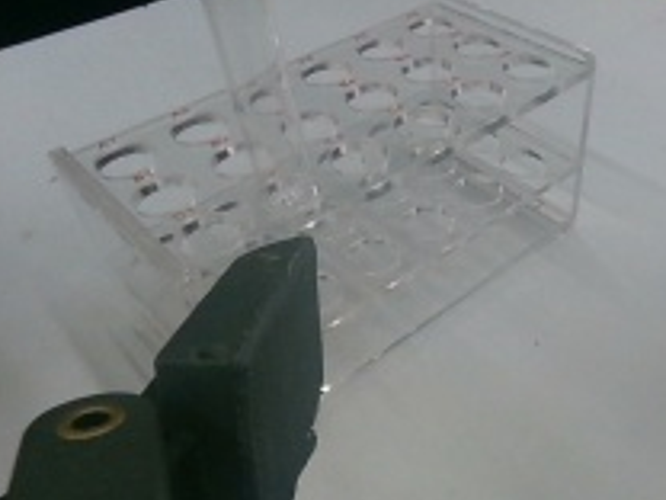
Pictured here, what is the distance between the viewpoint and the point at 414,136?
21.1 cm

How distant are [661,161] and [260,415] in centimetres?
27.4

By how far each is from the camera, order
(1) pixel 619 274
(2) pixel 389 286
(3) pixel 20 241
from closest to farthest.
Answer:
(2) pixel 389 286, (1) pixel 619 274, (3) pixel 20 241

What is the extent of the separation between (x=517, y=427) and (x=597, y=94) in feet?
0.681

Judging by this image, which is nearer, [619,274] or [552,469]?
[552,469]

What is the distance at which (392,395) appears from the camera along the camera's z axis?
0.732 feet

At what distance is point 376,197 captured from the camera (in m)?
0.198

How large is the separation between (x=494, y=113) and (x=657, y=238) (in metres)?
0.096

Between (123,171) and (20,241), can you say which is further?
(20,241)

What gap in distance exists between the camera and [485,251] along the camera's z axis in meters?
0.265

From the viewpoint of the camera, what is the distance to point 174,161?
8.42 inches

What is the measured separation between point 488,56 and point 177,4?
0.996ft

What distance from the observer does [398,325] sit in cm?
24.2

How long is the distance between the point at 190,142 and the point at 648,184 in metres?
0.188

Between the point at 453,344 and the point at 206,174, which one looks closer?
the point at 206,174

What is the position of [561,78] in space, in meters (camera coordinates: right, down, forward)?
(0.074, -0.056, 0.221)

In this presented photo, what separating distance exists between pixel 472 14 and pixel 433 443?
15.8cm

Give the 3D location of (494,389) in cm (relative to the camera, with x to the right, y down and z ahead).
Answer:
(5.2, 4.5, 21.8)

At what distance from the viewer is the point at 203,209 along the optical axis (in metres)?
0.194

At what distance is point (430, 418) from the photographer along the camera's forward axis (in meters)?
0.214

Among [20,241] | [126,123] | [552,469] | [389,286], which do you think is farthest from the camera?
[126,123]

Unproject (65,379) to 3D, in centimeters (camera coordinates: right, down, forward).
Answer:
(-8.9, 4.5, 25.2)

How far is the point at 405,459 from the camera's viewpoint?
205mm
